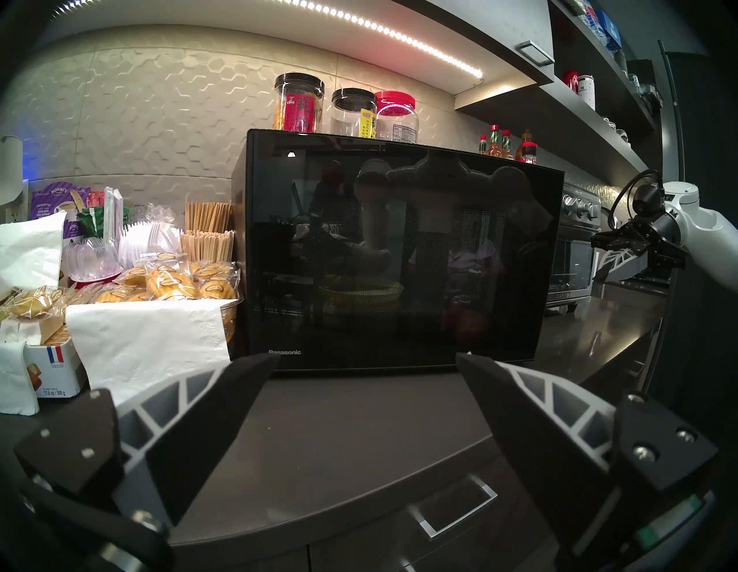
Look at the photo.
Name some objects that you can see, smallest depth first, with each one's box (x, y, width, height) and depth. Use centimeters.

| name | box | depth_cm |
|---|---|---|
| white paper sheet | [66, 300, 164, 105] | 25.6 |
| wrapped cookie | [142, 253, 56, 47] | 33.0 |
| black microwave | [232, 129, 332, 242] | 33.9 |
| wrapped cookie | [199, 279, 39, 21] | 36.3 |
| wrapped cookie | [193, 262, 45, 21] | 39.8 |
| red-lidded plastic jar | [273, 72, 52, 61] | 49.0 |
| black-lidded plastic jar | [330, 88, 47, 50] | 56.0 |
| red-lidded plastic jar | [375, 91, 44, 53] | 66.1 |
| white can | [579, 75, 17, 35] | 90.4 |

